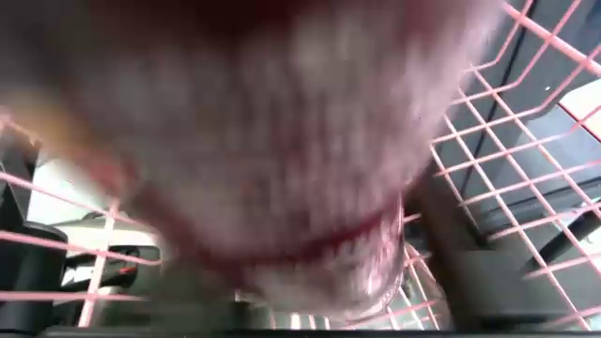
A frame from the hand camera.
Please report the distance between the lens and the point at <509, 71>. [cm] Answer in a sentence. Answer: The point at <509, 71> sits about 32.3 centimetres away.
